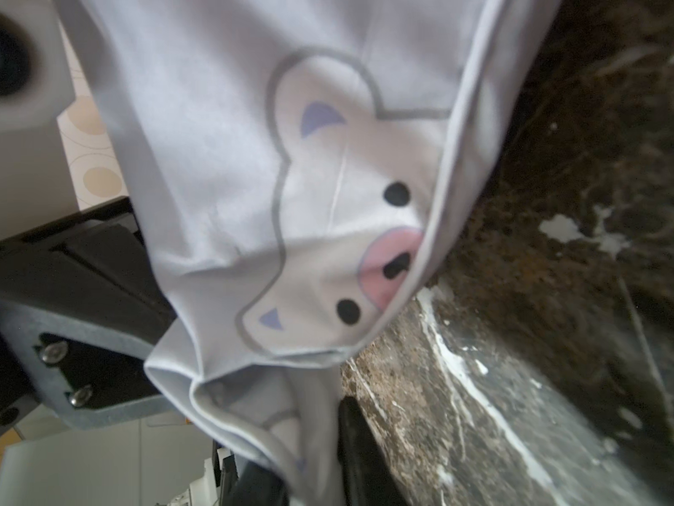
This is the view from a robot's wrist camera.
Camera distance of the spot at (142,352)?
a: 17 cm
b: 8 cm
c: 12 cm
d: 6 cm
b: 8 cm
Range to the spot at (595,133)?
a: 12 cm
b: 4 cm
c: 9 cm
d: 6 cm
c: 9 cm
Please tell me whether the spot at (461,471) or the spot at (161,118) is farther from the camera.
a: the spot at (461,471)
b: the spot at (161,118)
a: the spot at (461,471)
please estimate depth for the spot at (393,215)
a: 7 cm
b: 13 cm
a: 7 cm
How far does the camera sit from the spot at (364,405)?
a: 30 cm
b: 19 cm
b: 19 cm
